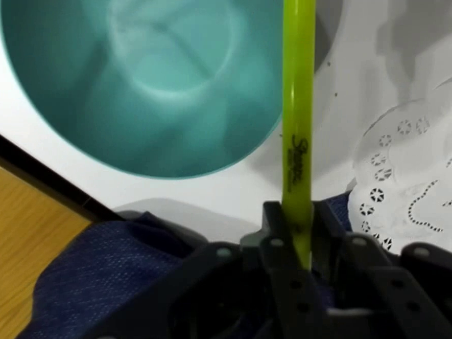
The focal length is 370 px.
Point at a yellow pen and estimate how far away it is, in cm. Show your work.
Pixel: (299, 86)
Edges: (282, 134), (311, 135)
Size in the image = sqrt((311 - 282)^2 + (135 - 134)^2) = 29 px
Actual size: about 1.2 cm
Depth = focal length * actual size / size in the image = 370 * 1.2 / 29 = 15.3 cm
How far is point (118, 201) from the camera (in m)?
0.393
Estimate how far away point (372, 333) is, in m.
0.089
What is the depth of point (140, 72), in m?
0.294
